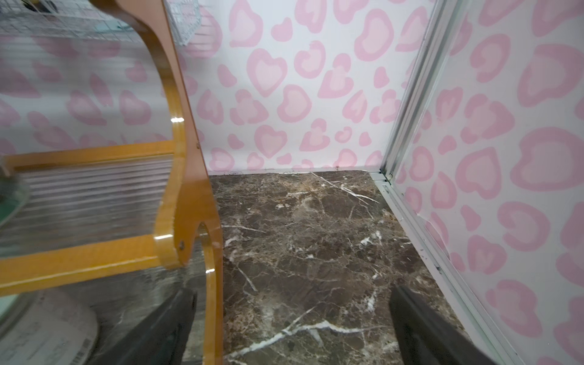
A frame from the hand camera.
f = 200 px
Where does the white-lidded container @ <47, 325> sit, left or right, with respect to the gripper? Left
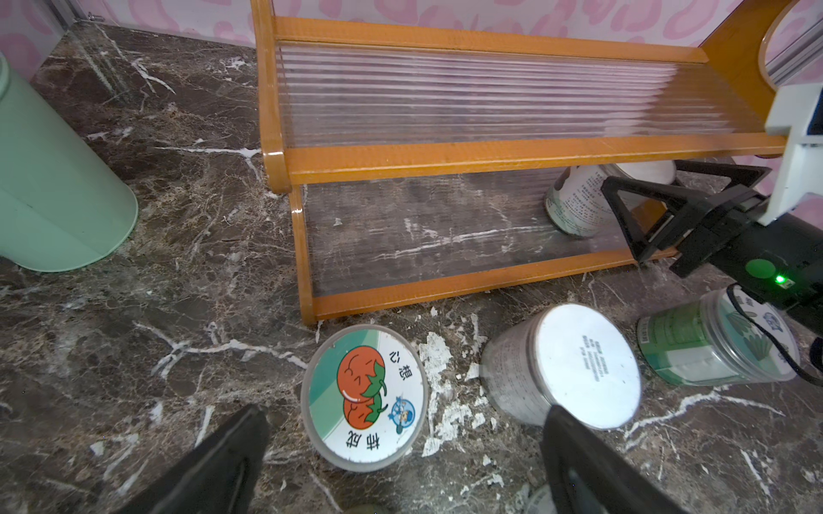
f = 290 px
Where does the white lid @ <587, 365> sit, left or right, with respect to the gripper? Right
